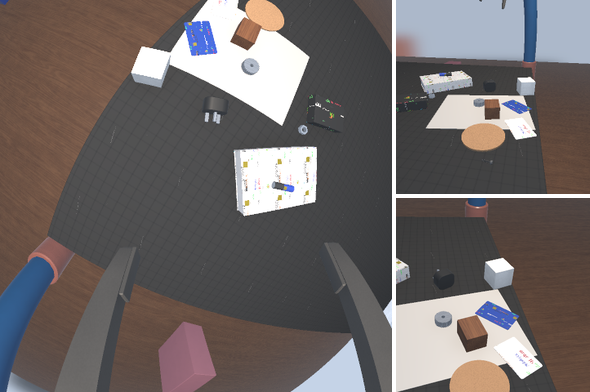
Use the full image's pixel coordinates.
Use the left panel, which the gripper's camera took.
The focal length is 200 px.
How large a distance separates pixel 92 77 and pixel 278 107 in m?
1.094

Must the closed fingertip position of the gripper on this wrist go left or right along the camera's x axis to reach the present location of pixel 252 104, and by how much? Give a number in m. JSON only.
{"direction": "right", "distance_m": 0.096}

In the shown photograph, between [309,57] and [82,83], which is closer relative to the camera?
[309,57]

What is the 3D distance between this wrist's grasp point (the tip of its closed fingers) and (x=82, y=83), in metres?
1.299

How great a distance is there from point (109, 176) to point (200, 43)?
12.47 inches

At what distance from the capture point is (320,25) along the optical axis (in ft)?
1.118

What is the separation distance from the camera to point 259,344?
1741 millimetres

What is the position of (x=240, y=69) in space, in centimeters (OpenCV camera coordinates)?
(8.6, -25.9, 35.3)

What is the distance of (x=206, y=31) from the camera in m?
0.320

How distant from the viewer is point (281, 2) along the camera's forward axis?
12.37 inches

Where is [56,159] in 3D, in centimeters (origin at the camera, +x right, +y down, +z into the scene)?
(-85.1, -21.7, 102.5)

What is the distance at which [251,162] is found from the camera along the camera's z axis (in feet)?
1.208

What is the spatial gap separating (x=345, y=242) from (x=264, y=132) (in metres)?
0.471

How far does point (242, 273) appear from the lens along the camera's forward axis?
1.541 ft

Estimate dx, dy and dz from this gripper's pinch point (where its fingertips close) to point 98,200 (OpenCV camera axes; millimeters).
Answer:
(-212, -18, 282)

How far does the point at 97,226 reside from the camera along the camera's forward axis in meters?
0.384

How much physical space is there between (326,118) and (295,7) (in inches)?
12.82

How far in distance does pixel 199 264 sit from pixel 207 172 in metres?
0.206

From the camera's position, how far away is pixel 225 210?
0.421 metres

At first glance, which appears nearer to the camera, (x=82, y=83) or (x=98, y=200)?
(x=98, y=200)

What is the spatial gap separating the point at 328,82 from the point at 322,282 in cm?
62.0

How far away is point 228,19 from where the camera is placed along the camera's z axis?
0.318 m

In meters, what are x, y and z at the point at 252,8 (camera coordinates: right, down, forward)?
(0.117, -0.431, 0.311)
